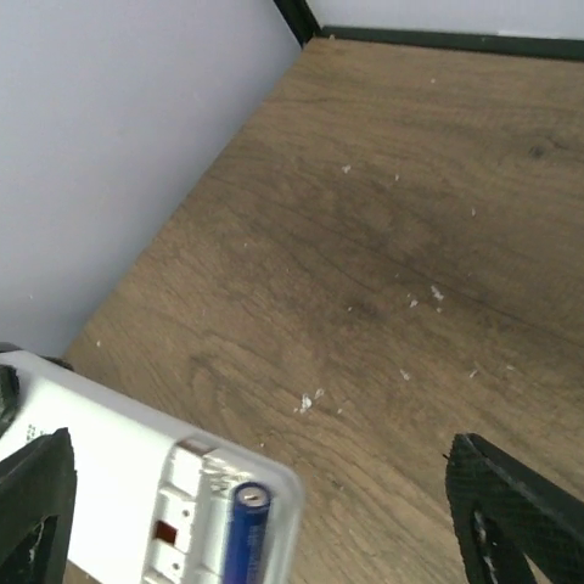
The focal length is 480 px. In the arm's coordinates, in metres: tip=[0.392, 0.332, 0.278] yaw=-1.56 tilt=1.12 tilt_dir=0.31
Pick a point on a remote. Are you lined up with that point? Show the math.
Remote: at (116, 456)
Going straight down, the gripper lands at: (506, 562)
Offset right in the picture ≈ -0.059 m
Offset up in the picture ≈ 0.012 m
Picture right, in the arm's axes = (cos(yaw), sin(yaw)) = (cos(-1.56), sin(-1.56)) = (0.011, -1.000)
Picture up, in the arm's axes = (-sin(yaw), cos(yaw)) = (1.000, 0.011)
Move = offset right × picture right + offset up × picture up = -0.059 × (0.011, -1.000) + 0.012 × (1.000, 0.011) = (0.011, 0.059) m
Target = tip + move = (0.392, 0.332) + (0.011, 0.059) = (0.403, 0.391) m
Distance to move = √(0.011² + 0.059²) = 0.060 m
Lined up (within 0.02 m)? 0.060 ≥ 0.02, so no
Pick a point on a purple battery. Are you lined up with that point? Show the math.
Purple battery: at (246, 535)
Going straight down, the gripper lands at: (506, 562)
Offset right in the picture ≈ -0.018 m
Offset up in the picture ≈ -0.010 m (measured in the arm's xy plane; from this camera angle, the point appears above the landing spot)
Picture right, in the arm's axes = (cos(yaw), sin(yaw)) = (cos(-1.56), sin(-1.56)) = (0.011, -1.000)
Picture up, in the arm's axes = (-sin(yaw), cos(yaw)) = (1.000, 0.011)
Move = offset right × picture right + offset up × picture up = -0.018 × (0.011, -1.000) + (-0.010) × (1.000, 0.011) = (-0.010, 0.018) m
Target = tip + move = (0.392, 0.332) + (-0.010, 0.018) = (0.382, 0.350) m
Distance to move = √((-0.010)² + 0.018²) = 0.021 m
Lined up (within 0.02 m)? 0.021 ≥ 0.02, so no
